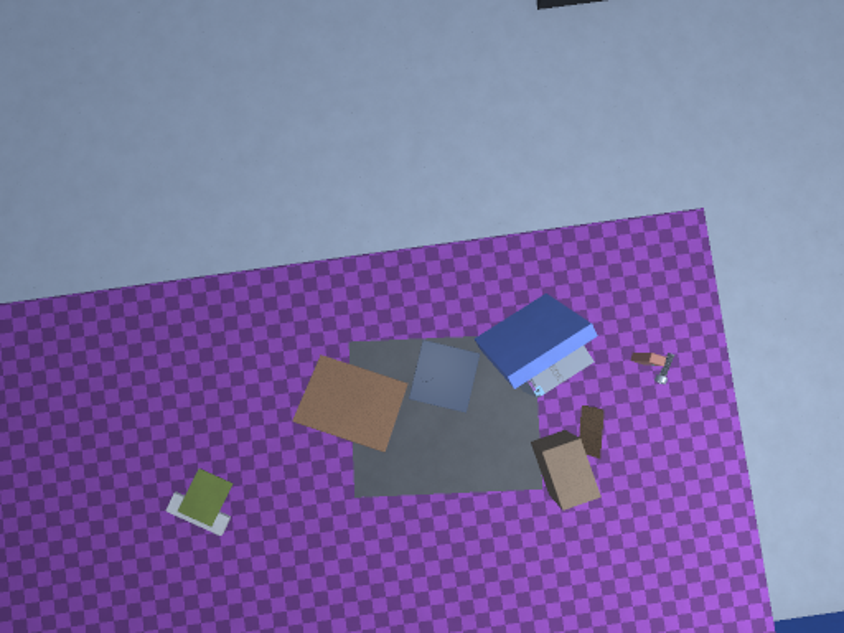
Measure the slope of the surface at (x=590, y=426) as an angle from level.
69°
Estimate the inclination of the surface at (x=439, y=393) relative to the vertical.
90°
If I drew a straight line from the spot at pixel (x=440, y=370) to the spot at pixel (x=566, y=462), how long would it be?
25.2 cm
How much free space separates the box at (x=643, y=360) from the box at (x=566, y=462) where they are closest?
16.6 cm
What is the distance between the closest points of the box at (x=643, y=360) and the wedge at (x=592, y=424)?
10.2 cm
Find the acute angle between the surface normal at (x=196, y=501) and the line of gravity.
9°
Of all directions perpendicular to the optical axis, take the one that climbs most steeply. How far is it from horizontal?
3°
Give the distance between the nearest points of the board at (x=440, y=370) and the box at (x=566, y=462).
12.3 cm
